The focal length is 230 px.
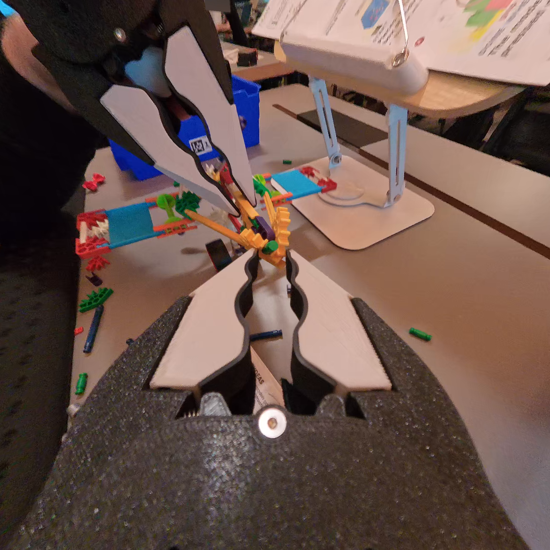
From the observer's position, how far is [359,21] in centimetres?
22.4

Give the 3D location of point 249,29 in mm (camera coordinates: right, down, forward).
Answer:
(-373, -3616, 3393)

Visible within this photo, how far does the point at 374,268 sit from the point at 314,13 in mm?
310

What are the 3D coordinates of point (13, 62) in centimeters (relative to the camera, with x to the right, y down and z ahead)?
(-19.9, -16.2, 17.6)

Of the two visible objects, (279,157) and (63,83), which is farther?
(279,157)

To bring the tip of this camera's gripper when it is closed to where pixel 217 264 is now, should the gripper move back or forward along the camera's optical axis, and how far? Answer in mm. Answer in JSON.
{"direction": "forward", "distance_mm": 104}

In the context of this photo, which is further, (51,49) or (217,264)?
(217,264)

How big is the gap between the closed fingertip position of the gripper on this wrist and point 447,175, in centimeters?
39.6

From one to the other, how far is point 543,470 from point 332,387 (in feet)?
0.686

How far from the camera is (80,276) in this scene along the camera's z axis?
0.297m

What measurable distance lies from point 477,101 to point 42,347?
398 millimetres

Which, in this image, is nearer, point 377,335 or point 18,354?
point 377,335

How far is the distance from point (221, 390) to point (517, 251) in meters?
0.368

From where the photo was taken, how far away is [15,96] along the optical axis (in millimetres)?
194

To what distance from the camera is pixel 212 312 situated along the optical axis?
0.282ft

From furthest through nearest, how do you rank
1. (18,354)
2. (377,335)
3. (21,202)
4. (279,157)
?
1. (279,157)
2. (21,202)
3. (18,354)
4. (377,335)

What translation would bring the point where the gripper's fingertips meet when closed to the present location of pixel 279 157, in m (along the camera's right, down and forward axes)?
(0.009, -0.223, 0.316)

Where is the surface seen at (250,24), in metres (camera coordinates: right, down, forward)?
(-0.365, -3.733, 3.435)

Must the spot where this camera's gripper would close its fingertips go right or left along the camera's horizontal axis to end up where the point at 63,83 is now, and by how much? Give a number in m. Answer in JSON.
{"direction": "left", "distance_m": 0.118}

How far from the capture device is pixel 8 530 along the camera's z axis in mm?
140

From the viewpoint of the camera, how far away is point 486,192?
1.133 feet

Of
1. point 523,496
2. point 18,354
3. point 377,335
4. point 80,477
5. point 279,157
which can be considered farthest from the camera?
point 279,157

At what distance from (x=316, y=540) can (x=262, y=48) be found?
328.0 cm

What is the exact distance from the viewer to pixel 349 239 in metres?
0.301

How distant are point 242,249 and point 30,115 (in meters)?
0.224

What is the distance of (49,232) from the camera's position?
1.079ft

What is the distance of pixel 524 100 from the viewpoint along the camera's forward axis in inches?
35.65
